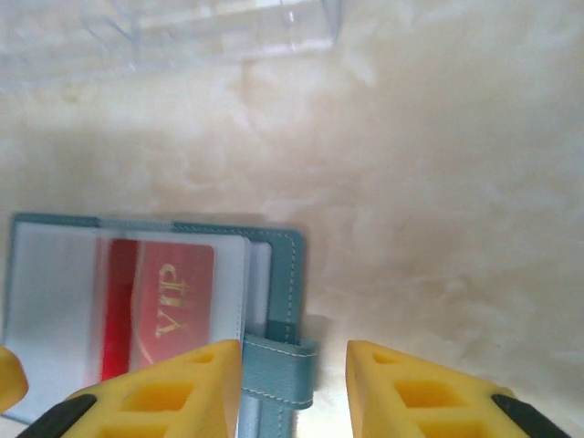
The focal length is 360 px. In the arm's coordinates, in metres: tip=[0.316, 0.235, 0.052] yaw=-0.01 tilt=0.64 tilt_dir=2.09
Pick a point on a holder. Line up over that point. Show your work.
Holder: pixel (290, 274)
Spot straight below the gripper: (335, 326)
Gap right in the picture ≈ -0.015 m
Gap up in the picture ≈ 0.020 m
Picture right, in the arm's axes = (cos(yaw), sin(yaw)) = (cos(-0.01), sin(-0.01)) = (1.000, -0.010)
Picture up, in the arm's axes = (-sin(yaw), cos(yaw)) = (0.010, 1.000)
Move = gap right × picture right + gap up × picture up = -0.015 × (1.000, -0.010) + 0.020 × (0.010, 1.000) = (-0.015, 0.020) m
Target = tip + move = (0.316, 0.235) + (-0.015, 0.020) = (0.301, 0.255) m
Length of the move = √((-0.015)² + 0.020²) = 0.025 m
Lined up before the move (within 0.02 m)? 0.025 ≥ 0.02, so no
